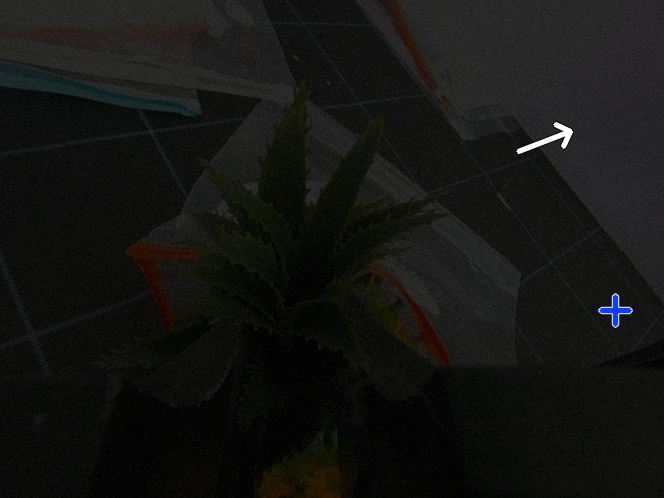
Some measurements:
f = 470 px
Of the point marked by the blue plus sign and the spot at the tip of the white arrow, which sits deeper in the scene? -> spot at the tip of the white arrow
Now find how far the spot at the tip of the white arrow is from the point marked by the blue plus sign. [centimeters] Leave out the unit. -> 23.8
